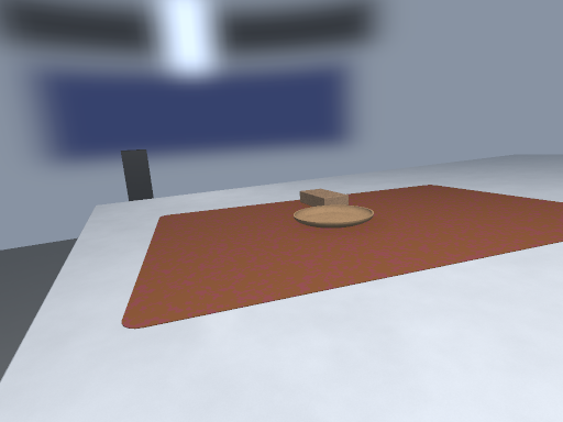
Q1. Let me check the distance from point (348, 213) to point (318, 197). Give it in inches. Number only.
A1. 3.4

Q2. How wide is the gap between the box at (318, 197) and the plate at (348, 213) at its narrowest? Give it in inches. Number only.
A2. 0.6

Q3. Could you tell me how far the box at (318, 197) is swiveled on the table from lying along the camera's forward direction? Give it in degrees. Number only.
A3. 20

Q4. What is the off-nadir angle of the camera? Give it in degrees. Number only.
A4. 78

